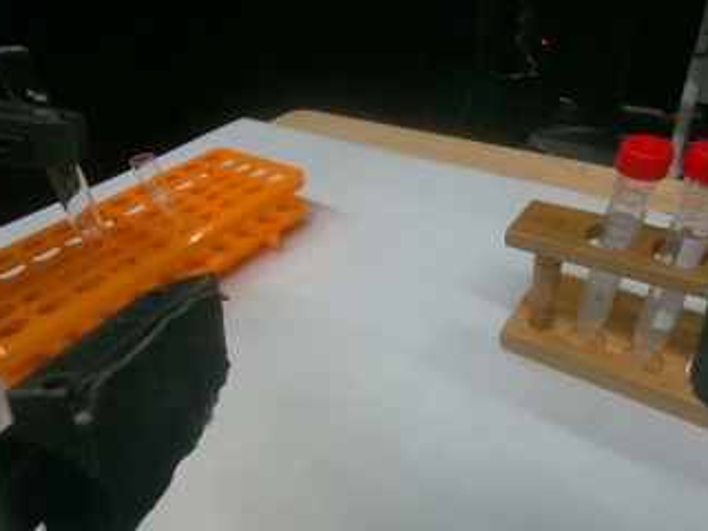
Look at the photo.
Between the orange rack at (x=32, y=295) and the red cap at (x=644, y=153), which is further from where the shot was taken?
the orange rack
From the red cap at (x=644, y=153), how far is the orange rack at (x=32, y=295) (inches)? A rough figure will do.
14 inches
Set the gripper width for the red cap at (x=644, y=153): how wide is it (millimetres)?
20 millimetres
